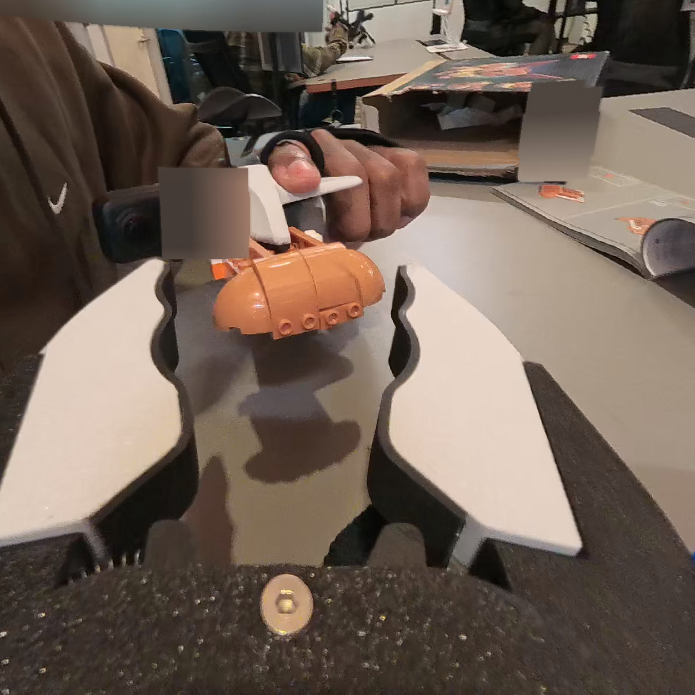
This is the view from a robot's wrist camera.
Input: Now determine: the cardboard lego box located at <469, 118> or the assembly located at <296, 294>, which is farther from the camera?
Output: cardboard lego box
Input: So how far is the surface at <645, 524> from the cardboard lego box located at <469, 118>, in inches? Number only.
Output: 27.8
Input: distance camera the surface at <645, 524>
Give it in inches. Number only.
Output: 2.9
Input: Depth-wise, the open instruction booklet located at <677, 228> or the surface at <49, 383>: which comes first?
Output: surface at <49, 383>
Input: Tell me the distance from the viewpoint to the surface at <279, 348>. Give it in inches. Number only.
Output: 12.1
Input: Which is nearer to us in this shot, the surface at <290, 93> or the surface at <472, 26>?
Output: surface at <290, 93>
